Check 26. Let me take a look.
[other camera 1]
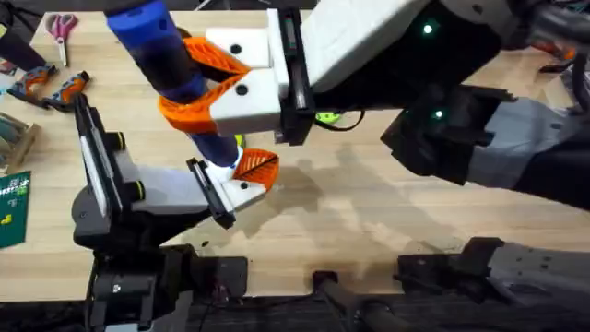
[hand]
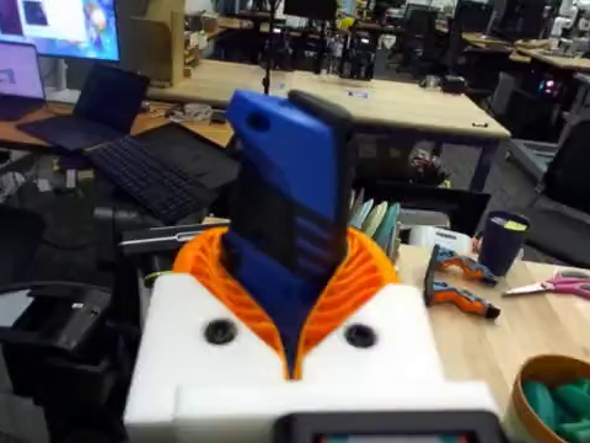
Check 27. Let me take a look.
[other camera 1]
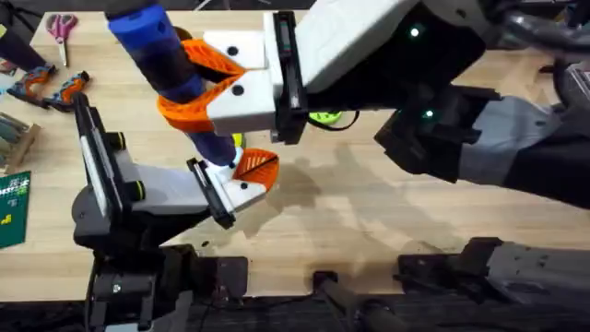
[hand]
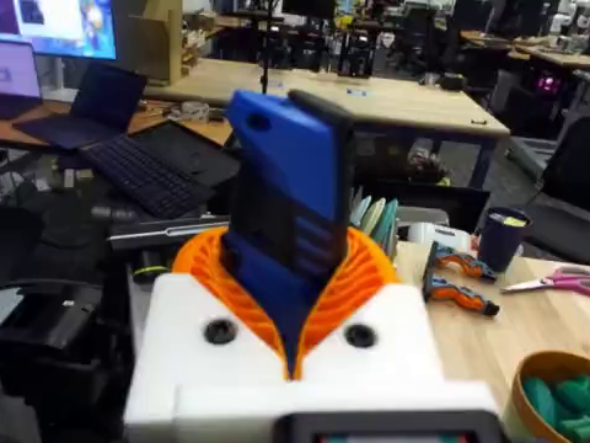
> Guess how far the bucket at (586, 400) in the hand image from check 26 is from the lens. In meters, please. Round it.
0.5 meters
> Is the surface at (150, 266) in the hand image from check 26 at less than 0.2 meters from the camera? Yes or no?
no
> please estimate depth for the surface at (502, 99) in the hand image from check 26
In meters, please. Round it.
4.7 meters
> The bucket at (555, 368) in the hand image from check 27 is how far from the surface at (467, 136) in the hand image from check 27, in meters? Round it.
1.8 meters
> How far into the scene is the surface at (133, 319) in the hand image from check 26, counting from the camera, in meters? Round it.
0.3 meters
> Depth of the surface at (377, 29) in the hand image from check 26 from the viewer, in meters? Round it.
4.9 meters
